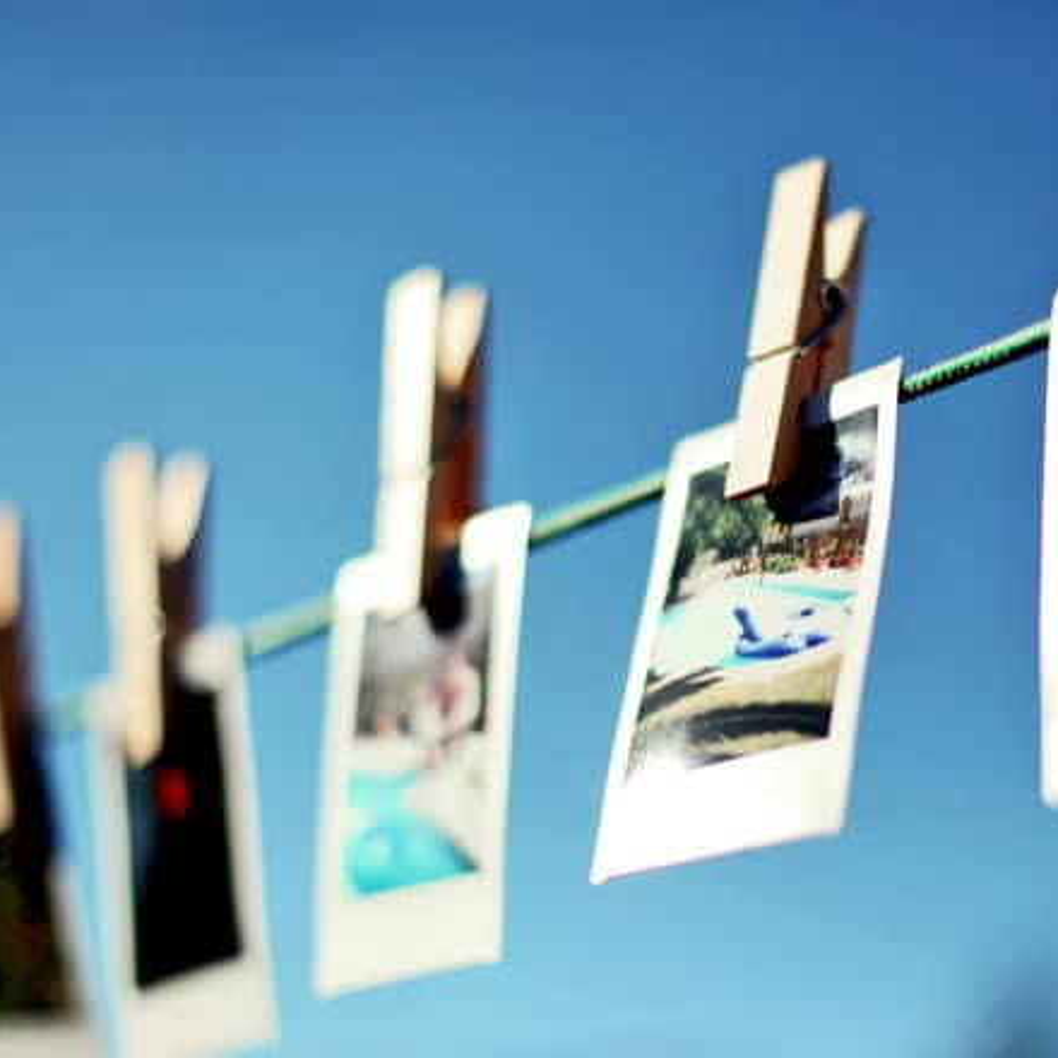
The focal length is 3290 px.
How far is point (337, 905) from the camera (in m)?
0.66
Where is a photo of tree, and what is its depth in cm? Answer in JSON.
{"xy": [761, 607], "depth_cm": 59.0}
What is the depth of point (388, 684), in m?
0.68
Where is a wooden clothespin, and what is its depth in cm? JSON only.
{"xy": [794, 323], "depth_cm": 60.2}
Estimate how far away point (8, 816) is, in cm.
77.7
